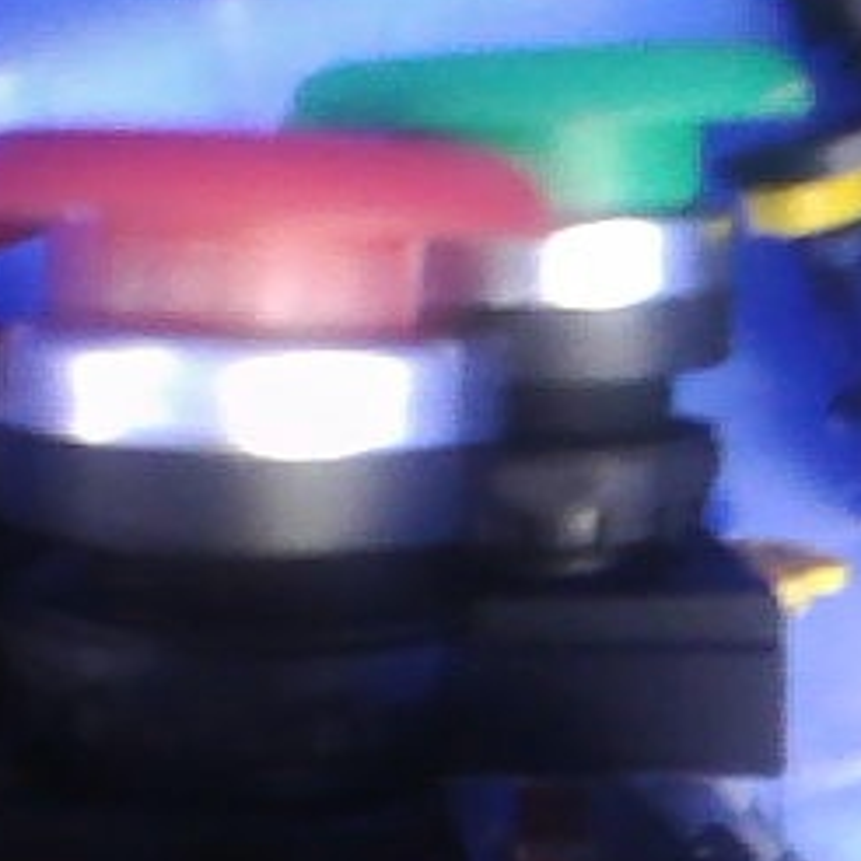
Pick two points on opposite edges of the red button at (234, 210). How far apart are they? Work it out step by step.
Physical span ~ 1.0 cm
Edges: (231, 335), (236, 136)
Span in pixels = sqrt((236 - 231)**2 + (335 - 136)**2) = 199 px
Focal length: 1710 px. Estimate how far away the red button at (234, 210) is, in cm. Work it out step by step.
Depth = focal length * physical span / span in pixels = 1710 * 1.0 / 199 = 8.6 cm
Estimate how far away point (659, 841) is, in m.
0.110
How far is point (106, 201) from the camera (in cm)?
8.7
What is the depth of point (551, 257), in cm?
12.2
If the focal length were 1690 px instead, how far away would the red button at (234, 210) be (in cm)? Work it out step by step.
Depth = focal length * physical span / span in pixels = 1690 * 1.0 / 199 = 8.5 cm
